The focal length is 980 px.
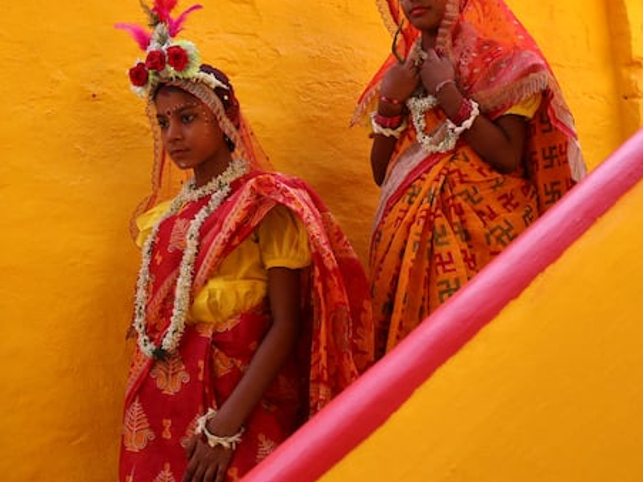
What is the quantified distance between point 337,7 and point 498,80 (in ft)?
2.81

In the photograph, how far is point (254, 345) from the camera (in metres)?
2.71

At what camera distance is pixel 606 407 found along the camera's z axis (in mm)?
1357

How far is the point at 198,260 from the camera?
9.02 feet

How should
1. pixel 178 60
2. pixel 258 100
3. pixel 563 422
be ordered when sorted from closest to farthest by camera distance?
1. pixel 563 422
2. pixel 178 60
3. pixel 258 100

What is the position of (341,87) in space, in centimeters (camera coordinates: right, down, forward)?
(7, -56, 355)

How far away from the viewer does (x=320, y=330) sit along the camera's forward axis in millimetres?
2719

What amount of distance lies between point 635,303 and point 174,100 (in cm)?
179

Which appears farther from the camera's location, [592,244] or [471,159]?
[471,159]

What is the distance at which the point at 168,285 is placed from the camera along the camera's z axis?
2.77 metres

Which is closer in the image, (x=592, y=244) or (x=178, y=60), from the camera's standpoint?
(x=592, y=244)

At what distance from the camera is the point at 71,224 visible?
9.93 ft

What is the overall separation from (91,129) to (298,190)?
2.56 ft

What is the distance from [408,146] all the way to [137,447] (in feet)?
4.06

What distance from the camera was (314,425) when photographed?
1.42 m

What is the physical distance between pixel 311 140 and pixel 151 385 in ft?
3.72

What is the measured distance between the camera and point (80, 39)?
10.4 feet

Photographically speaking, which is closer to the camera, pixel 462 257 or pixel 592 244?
pixel 592 244

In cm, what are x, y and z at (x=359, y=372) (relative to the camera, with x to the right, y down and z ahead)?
(11, 37, 278)

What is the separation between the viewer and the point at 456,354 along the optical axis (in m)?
1.40

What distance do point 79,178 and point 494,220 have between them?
4.26ft

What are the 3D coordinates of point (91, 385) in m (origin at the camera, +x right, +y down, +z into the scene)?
(-0.71, 0.44, 2.98)

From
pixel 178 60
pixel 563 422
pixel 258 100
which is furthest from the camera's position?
pixel 258 100
